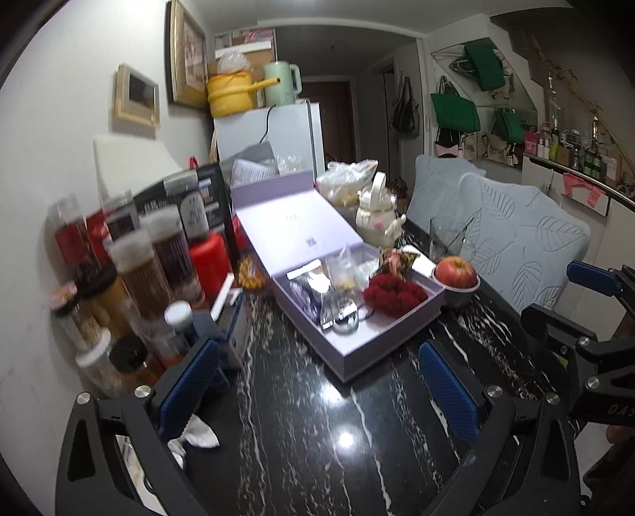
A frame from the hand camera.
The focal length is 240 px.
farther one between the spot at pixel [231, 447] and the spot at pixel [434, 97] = The spot at pixel [434, 97]
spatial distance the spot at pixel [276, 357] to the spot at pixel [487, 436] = 34.3 centimeters
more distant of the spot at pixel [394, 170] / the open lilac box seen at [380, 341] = The spot at pixel [394, 170]
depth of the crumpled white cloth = 22.8 centimeters
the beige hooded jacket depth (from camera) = Not in the image
